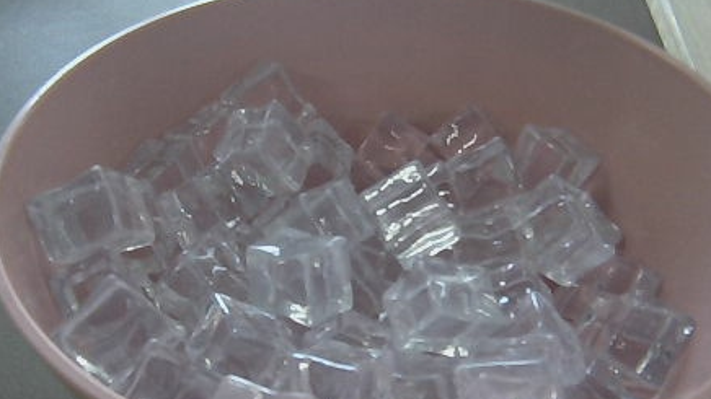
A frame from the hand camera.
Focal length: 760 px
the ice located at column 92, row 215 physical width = 0.8 in
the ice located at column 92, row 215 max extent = 1.2 in
